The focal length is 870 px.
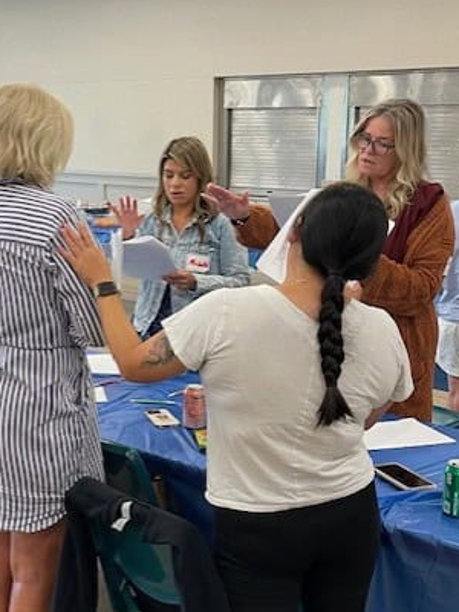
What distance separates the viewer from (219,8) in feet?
22.0

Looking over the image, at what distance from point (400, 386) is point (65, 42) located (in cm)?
686

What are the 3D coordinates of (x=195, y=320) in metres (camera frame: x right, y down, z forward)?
(-0.06, 0.02, 1.47)

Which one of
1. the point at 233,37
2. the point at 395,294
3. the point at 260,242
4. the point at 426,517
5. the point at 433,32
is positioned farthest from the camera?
the point at 233,37

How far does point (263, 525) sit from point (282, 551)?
6cm

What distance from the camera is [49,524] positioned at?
1.89 meters

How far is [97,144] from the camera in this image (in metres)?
7.71

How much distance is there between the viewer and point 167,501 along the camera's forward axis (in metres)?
2.20

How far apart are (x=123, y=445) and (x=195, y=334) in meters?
0.66

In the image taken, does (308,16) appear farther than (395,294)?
Yes

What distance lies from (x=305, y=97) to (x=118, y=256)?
4.57 m

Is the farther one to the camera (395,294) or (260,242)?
(260,242)

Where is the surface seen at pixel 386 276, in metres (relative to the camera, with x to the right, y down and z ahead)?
(0.43, -0.08, 2.41)

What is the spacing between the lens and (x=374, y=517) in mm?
1653

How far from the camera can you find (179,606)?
175cm

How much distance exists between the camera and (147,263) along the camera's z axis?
272cm

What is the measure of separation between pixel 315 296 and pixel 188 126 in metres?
5.78

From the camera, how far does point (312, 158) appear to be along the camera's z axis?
658 cm

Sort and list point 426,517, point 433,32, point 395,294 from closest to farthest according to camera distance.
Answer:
point 426,517, point 395,294, point 433,32

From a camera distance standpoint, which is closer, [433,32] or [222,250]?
[222,250]

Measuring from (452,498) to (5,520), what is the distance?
3.11 feet

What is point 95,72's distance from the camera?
759cm

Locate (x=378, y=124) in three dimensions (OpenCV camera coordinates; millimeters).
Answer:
(434, -529, 2563)
